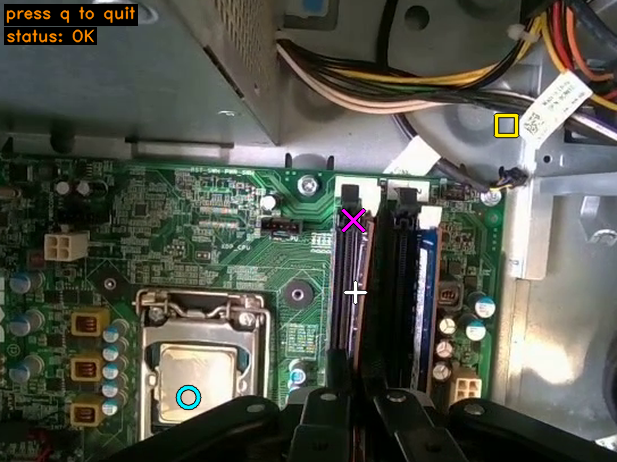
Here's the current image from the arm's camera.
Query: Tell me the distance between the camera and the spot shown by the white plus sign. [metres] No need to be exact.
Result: 0.16 m
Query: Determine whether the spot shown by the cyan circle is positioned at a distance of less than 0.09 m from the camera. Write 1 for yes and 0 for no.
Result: 0
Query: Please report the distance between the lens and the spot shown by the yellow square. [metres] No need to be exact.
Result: 0.18 m
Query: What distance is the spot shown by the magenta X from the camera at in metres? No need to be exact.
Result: 0.16 m
